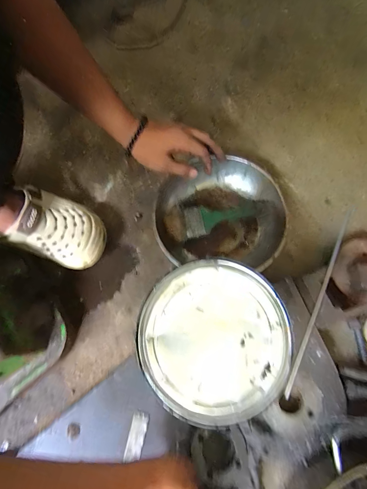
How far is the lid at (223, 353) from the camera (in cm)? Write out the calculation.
Edges: (214, 259), (214, 427)
Real size ≈ 17.4 cm
Apparent size = 427 − 259 = 168 px
Focal length ≈ 260 px
Distance from the camera = focal length × real size ÷ apparent size = 260 × 17.4 ÷ 168 = 26.9 cm
